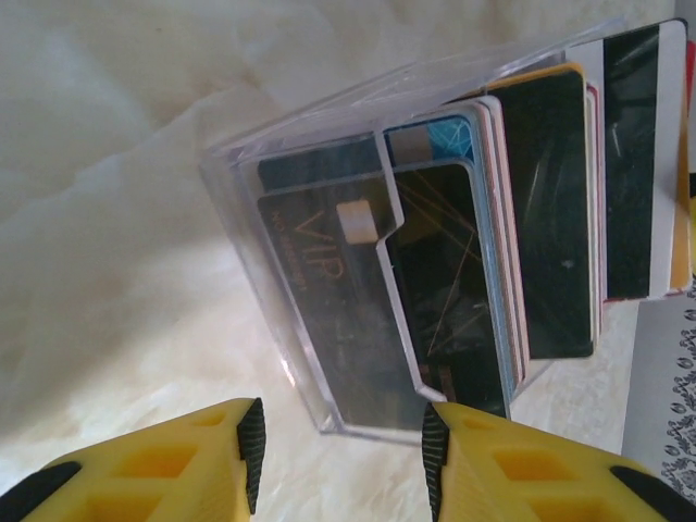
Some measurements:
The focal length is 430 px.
### From this vantage point, how far off is the point at (426, 315) (millimetres)? Answer in a sentence.
The camera is separated from the point at (426, 315) by 110 mm.

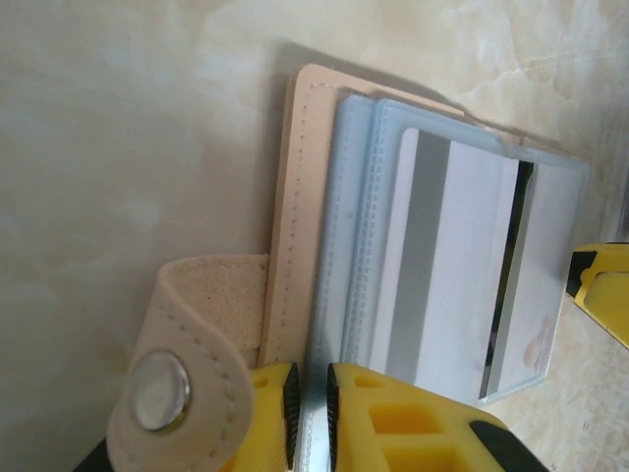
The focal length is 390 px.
### From this vantage point, how far off is the point at (595, 420) (millimetres)? Answer in a sentence.
The camera is separated from the point at (595, 420) by 285 mm.

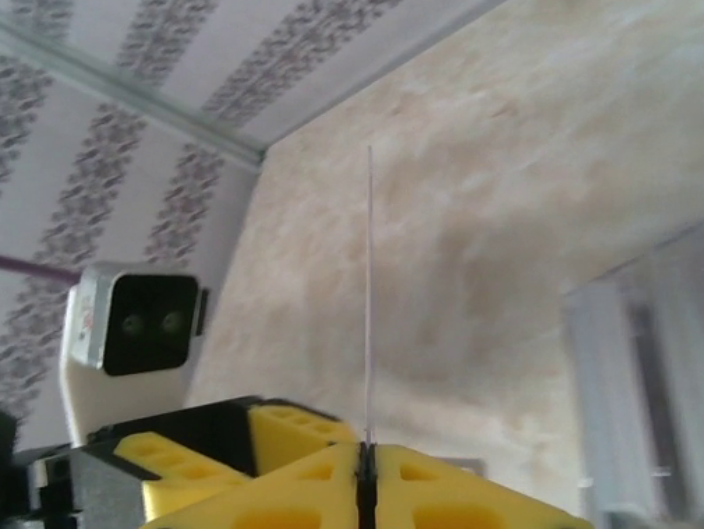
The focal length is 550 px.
### From this vantage point, how far off is the point at (41, 177) (millimetres)? Answer in a sentence.
The camera is separated from the point at (41, 177) by 776 mm.

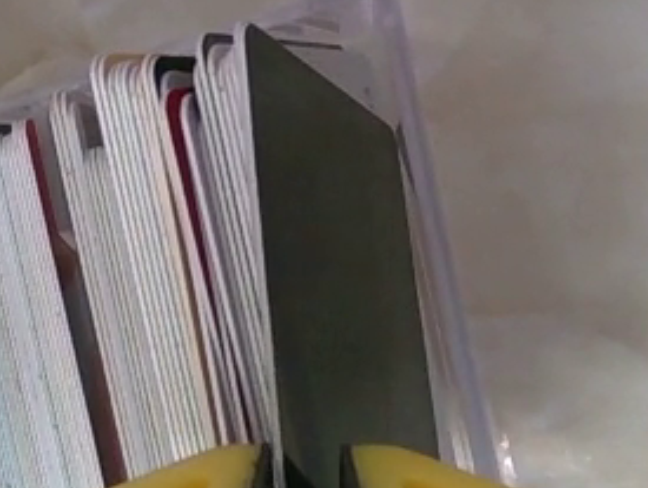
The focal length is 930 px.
### From this vantage point, how far off is the point at (86, 265) (millimetres)? Answer in a sentence.
The camera is separated from the point at (86, 265) by 132 mm.

